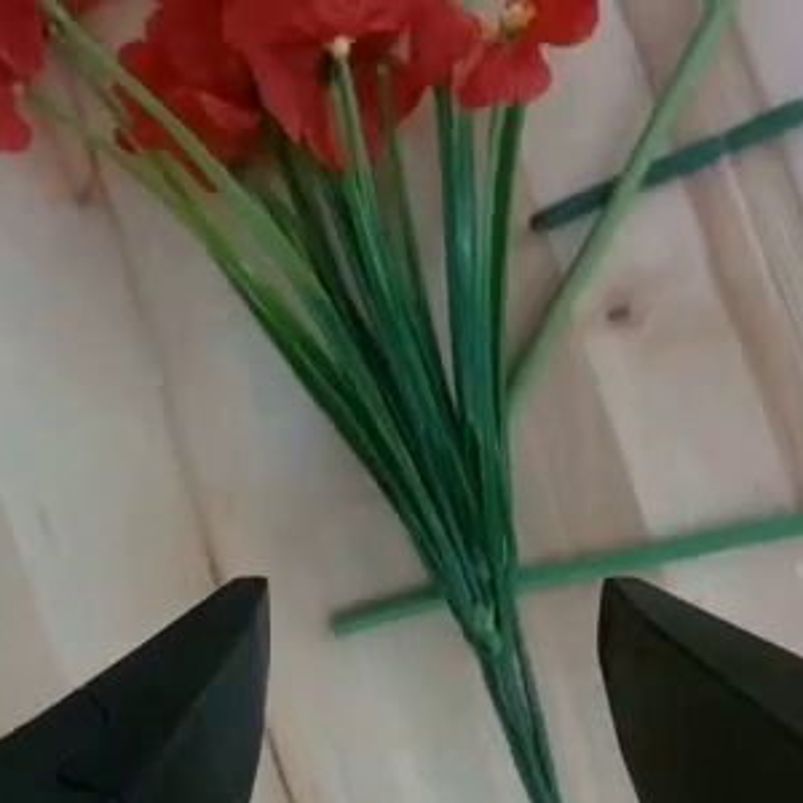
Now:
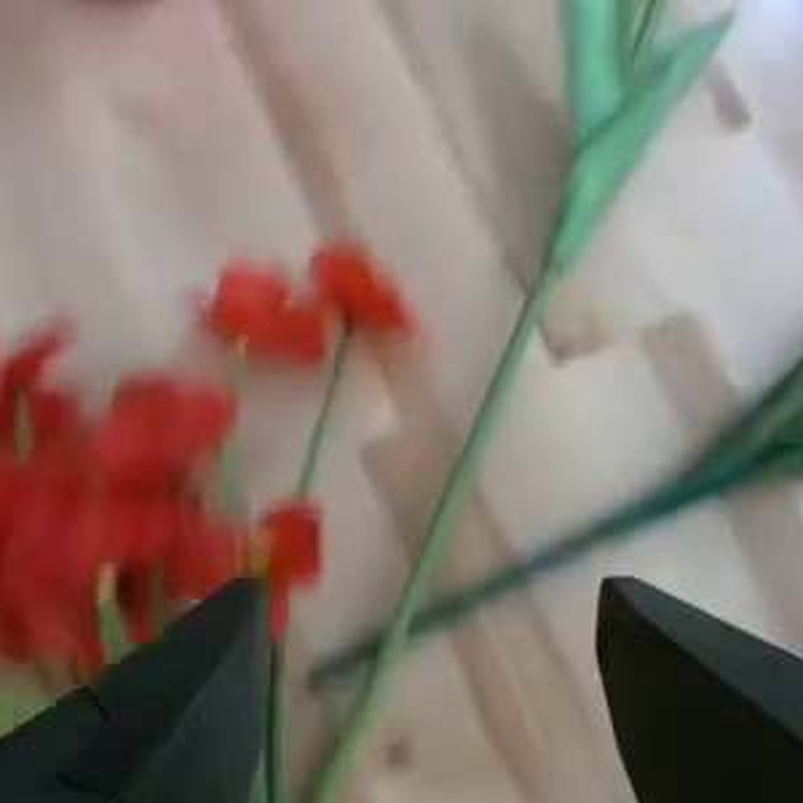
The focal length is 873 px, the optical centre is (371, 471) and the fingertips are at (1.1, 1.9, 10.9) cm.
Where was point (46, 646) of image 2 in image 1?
[279, 123]
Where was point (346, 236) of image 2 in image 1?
out of view
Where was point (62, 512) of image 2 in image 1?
out of view
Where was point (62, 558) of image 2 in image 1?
[292, 17]
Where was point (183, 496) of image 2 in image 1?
out of view
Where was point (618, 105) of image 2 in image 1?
out of view
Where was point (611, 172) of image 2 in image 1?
out of view
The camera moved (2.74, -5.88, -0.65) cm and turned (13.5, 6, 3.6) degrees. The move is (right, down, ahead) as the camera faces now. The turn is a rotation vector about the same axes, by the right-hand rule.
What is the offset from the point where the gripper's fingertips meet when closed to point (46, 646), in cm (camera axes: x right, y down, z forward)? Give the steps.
Same point in image 1: (279, 123)
Lens distortion: small
Corrected for the turn = (279, 123) rotated by (-13.5, -6, -3.6) degrees = (179, 350)
Parallax in y = 350 - 646 = -296 px
Pixels from centre = 350 - 471 = -121 px
Depth = (focal length * move down - pixels from centre * move ahead) / parallax = (873 * (-5.88) - (-121) * (-0.65)) / (-296) = (-5133.24 - 78.65) / (-296) = -5211.89 / (-296) = 17.6 cm
Right of the camera = (x - centre x) * depth / focal length = (46 - 371) * 17.6 / 873 = -6.6 cm
Down from the camera = (y - centre y) * depth / focal length = (646 - 471) * 17.6 / 873 = 3.5 cm
Offset = (right, down, depth) - fingertips = (-6.6, 3.5, 17.6) - (1.1, 1.9, 10.9) = (-7.7, 1.6, 6.7) cm
Would closing now pinch that exact spot? no
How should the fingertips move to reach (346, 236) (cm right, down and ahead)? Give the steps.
Same point in image 1: out of view, so can't triangulate
Depth by eye ~ 23.2 cm
Right of the camera = (x - centre x) * depth / focal length = (346 - 371) * 23.2 / 873 = -0.7 cm
Down from the camera = (y - centre y) * depth / focal length = (236 - 471) * 23.2 / 873 = -6.2 cm
Offset = (right, down, depth) - fingertips = (-0.7, -6.2, 23.2) - (1.1, 1.9, 10.9) = (-1.8, -8.1, 12.3) cm
Would closing now pinch that exact spot? no
